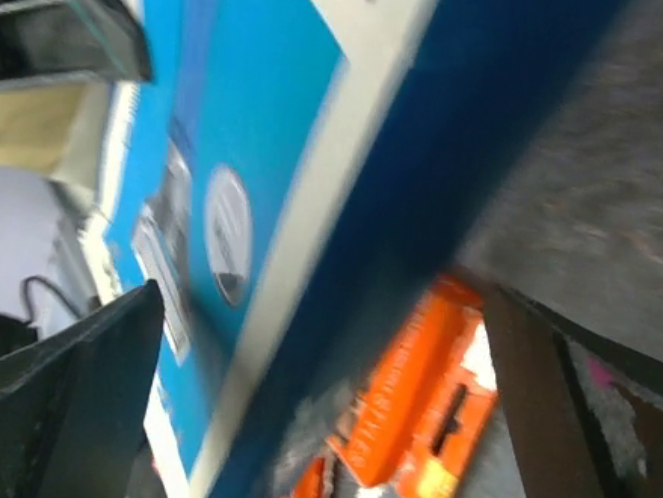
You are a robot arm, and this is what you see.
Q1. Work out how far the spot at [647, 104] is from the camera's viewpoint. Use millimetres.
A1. 207 mm.

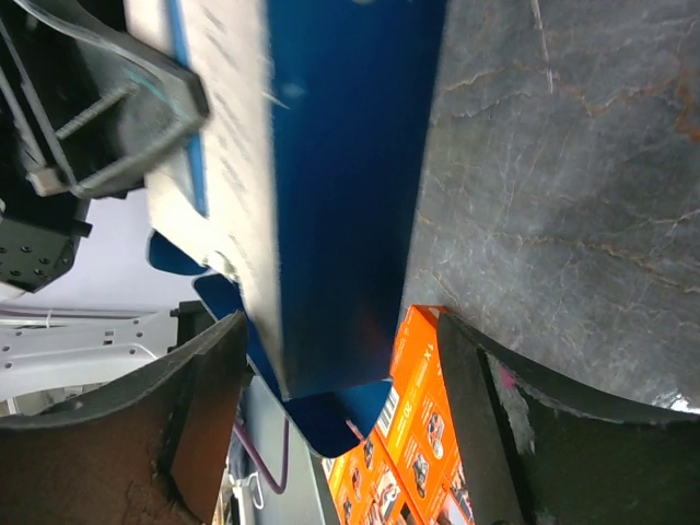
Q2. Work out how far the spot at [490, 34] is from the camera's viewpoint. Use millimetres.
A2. 259 mm.

